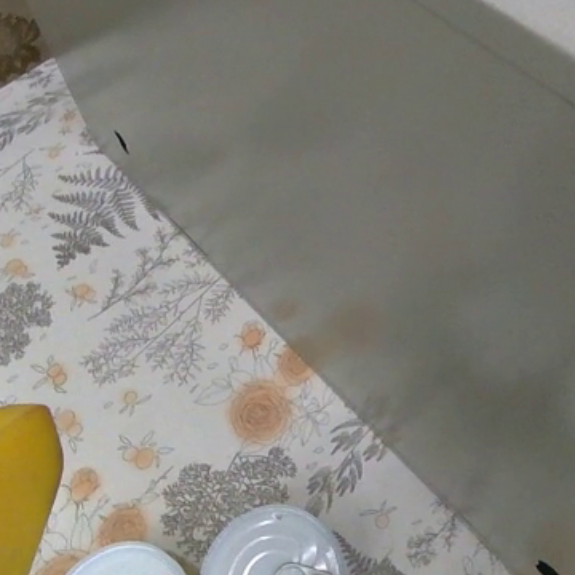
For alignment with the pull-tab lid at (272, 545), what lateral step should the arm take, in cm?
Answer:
4.6 cm to the left
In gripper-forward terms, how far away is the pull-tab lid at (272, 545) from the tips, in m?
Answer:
0.141 m
